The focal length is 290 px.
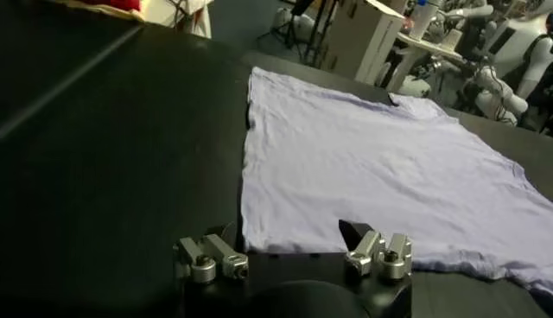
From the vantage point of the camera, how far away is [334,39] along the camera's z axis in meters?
1.77

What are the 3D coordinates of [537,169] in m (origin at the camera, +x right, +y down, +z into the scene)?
(0.563, 0.021, 0.607)

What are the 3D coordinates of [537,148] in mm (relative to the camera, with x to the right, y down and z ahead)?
(659, -30, 710)

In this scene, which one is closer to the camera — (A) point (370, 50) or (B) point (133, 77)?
(B) point (133, 77)

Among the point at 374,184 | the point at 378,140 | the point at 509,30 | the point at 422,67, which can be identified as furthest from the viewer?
the point at 422,67

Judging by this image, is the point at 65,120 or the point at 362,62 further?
the point at 362,62

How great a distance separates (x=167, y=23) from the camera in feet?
2.27

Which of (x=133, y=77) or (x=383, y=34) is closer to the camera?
(x=133, y=77)

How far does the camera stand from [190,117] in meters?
0.40

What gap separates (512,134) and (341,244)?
2.388ft

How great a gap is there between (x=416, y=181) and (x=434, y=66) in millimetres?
2149

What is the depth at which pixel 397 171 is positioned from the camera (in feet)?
1.41

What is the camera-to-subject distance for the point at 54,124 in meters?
0.31

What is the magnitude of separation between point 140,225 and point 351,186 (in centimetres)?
25.1

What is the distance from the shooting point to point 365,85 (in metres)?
0.69

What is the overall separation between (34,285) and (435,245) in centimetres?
37.0

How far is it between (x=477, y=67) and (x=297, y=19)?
7.994 feet

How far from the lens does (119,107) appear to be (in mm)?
367

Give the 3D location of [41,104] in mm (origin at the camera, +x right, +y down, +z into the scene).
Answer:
(-278, -66, 331)

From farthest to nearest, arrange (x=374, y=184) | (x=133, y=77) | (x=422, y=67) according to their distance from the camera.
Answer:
(x=422, y=67), (x=133, y=77), (x=374, y=184)

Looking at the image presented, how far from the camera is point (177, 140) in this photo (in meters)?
0.35

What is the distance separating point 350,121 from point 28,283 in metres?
0.47

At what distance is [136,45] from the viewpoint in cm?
51.2
